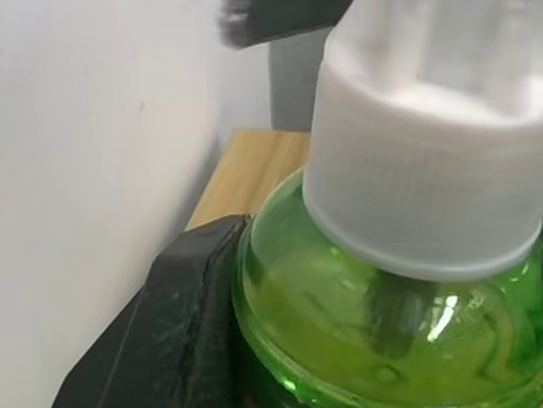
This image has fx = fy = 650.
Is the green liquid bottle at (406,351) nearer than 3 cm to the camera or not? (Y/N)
N.

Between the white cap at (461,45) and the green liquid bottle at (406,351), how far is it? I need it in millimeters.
31 mm.

